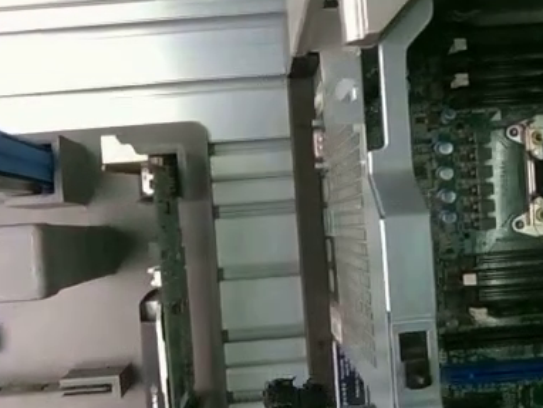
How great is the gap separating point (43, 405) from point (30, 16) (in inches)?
9.68

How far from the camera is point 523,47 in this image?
344 mm

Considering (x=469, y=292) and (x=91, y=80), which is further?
(x=91, y=80)

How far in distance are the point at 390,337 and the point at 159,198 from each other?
137mm

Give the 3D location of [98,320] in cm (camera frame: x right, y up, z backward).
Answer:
(-10.8, -7.3, -34.5)

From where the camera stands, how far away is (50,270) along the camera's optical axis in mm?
213

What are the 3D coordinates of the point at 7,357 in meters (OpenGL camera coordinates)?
(-0.165, -0.096, -0.342)

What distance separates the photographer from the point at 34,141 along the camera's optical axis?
30.7 centimetres

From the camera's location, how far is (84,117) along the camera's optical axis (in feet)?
1.170

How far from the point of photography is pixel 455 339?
1.103 ft

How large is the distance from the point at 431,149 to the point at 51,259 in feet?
0.747

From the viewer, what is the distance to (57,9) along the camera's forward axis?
0.359 metres

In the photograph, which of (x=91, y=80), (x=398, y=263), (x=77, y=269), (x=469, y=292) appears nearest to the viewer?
(x=398, y=263)

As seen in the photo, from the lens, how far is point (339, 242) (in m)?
0.289

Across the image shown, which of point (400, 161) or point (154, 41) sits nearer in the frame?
point (400, 161)

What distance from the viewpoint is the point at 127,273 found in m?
0.347

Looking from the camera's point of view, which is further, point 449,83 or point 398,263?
point 449,83

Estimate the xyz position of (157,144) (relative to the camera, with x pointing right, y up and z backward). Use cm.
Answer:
(-7.1, 3.7, -35.0)

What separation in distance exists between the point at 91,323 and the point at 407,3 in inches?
10.24

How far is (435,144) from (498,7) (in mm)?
83

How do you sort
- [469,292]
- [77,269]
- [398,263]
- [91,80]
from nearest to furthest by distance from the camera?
[398,263] < [77,269] < [469,292] < [91,80]

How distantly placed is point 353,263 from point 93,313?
182 millimetres

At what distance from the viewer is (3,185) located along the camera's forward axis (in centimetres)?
27.3
